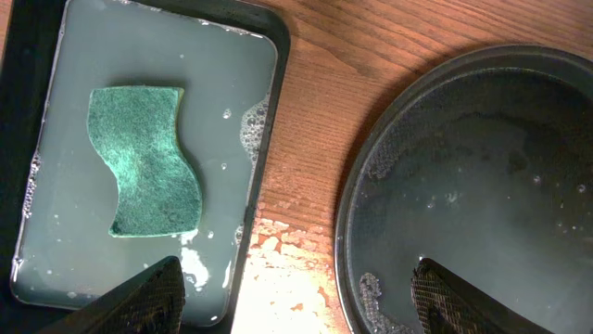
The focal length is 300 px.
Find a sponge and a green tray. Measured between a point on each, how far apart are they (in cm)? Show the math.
Sponge: pixel (144, 160), depth: about 22.2 cm
Green tray: pixel (277, 46), depth: about 26.0 cm
Difference in the image plane: about 13.8 cm
Depth difference = 26.0 - 22.2 = 3.8 cm
Distance = sqrt(difference in the image plane^2 + depth difference^2) = sqrt(13.8^2 + 3.8^2) = 14.3 cm
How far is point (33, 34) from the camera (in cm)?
21.8
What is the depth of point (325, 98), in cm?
27.3
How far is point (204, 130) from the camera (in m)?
0.256
